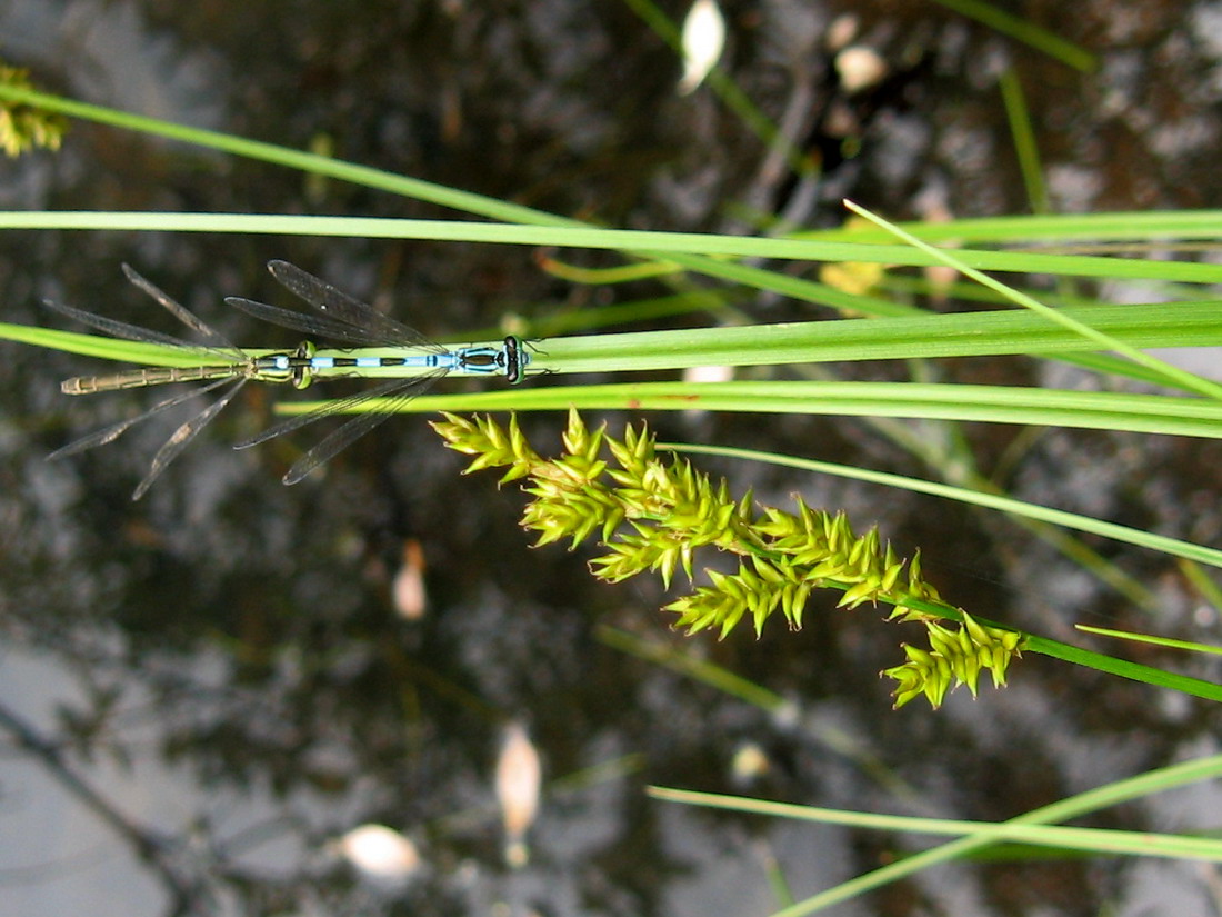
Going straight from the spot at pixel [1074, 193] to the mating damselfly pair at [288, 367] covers 16 cm.
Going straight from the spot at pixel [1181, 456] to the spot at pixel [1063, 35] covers 9 cm.
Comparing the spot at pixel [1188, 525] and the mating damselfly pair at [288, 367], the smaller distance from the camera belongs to the mating damselfly pair at [288, 367].
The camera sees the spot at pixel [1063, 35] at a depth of 21 cm.
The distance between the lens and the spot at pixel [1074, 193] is 21 cm.
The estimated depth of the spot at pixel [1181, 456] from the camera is 21 cm.
